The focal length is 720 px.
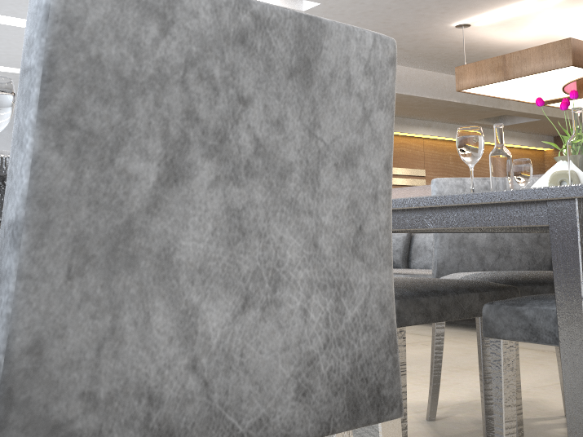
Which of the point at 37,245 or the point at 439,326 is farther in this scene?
the point at 439,326

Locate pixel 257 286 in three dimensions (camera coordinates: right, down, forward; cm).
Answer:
(-3, 6, 62)

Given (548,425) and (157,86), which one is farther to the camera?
(548,425)

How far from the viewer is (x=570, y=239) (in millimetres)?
1108

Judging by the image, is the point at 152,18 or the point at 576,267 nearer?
the point at 152,18

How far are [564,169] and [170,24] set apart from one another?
1338 millimetres

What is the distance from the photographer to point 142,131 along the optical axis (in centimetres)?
53

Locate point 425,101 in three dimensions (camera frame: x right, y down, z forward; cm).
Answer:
(156, -137, 844)

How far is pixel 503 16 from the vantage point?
20.6 feet

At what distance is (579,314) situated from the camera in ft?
3.62

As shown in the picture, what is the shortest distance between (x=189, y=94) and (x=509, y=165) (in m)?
1.32

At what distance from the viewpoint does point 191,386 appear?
22.6 inches

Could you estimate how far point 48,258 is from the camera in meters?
0.49

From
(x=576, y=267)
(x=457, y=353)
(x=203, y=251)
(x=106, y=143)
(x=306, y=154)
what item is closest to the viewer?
(x=106, y=143)

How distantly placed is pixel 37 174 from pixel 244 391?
0.82ft

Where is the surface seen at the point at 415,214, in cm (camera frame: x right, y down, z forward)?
(23, -1, 137)

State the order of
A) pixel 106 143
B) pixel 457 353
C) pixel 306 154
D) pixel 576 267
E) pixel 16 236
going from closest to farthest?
pixel 16 236 → pixel 106 143 → pixel 306 154 → pixel 576 267 → pixel 457 353

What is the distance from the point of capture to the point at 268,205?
2.04 ft

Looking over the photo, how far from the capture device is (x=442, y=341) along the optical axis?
233 cm

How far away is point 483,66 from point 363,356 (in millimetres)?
5980

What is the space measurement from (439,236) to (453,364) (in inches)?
48.6

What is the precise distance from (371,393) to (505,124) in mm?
10207

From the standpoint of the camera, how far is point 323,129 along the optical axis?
66 cm
